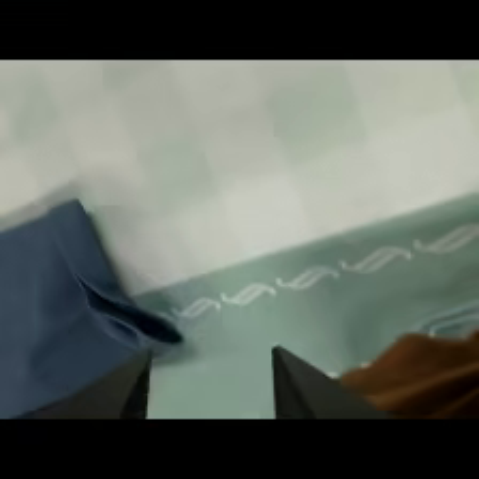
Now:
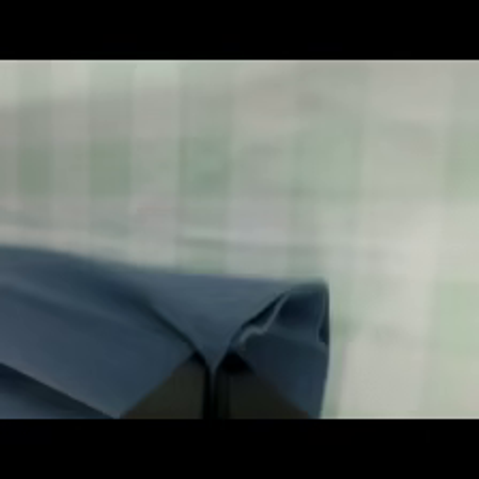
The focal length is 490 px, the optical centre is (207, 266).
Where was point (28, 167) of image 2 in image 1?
out of view
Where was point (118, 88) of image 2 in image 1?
out of view
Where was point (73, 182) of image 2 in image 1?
out of view
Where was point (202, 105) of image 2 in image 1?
out of view
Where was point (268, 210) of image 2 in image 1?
out of view
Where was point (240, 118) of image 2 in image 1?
out of view
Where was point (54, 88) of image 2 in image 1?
out of view
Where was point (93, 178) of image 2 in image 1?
out of view
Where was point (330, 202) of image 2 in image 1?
out of view
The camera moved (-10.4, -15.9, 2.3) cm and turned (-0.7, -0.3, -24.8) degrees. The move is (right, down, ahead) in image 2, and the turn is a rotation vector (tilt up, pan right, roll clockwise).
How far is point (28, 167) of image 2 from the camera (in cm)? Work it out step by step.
In image 1: out of view, so can't triangulate
Depth by eye ≈ 38.0 cm
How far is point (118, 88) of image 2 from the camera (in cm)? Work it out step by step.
In image 1: out of view, so can't triangulate
Depth by eye ≈ 32.7 cm
